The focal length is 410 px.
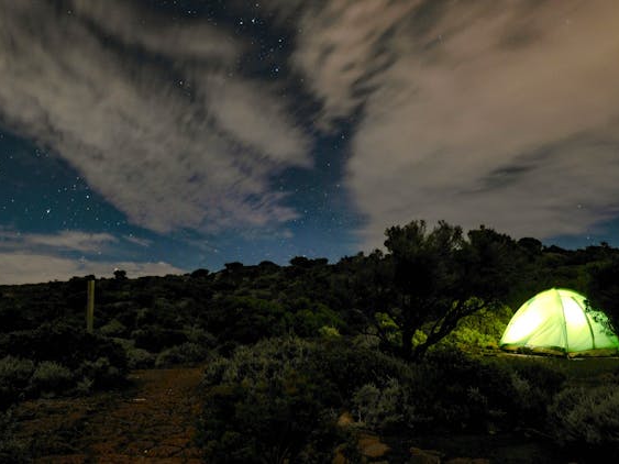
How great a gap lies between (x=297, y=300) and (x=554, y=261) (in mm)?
17433

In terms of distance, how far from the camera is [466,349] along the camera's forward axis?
15.1m

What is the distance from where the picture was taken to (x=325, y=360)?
8.39m

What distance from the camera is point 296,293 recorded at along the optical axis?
26.5 meters

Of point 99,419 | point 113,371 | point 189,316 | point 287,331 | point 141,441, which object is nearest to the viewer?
point 141,441

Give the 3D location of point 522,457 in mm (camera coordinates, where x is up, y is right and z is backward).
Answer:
(-2657, 2474, -5061)

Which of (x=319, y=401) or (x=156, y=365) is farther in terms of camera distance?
(x=156, y=365)

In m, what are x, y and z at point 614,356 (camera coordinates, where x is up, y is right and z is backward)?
(-3.72, 8.95, -13.09)

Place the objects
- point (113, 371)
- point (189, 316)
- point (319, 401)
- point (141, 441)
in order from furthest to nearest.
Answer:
point (189, 316)
point (113, 371)
point (141, 441)
point (319, 401)

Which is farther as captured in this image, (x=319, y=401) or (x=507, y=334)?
(x=507, y=334)

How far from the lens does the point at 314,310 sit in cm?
1926

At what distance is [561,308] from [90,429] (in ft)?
45.7

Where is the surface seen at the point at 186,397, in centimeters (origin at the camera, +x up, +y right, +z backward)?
(-367, -273, -876)

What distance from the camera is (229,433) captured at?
328 centimetres

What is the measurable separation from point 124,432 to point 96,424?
756mm

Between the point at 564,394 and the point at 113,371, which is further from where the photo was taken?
the point at 113,371

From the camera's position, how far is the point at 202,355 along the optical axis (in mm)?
14472

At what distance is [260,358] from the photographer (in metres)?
10.1

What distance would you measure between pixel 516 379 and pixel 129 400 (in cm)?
750

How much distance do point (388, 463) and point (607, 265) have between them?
22.1 feet

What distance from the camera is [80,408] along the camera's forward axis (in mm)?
7585

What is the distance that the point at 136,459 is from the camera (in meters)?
5.18

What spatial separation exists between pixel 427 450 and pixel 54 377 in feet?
26.6
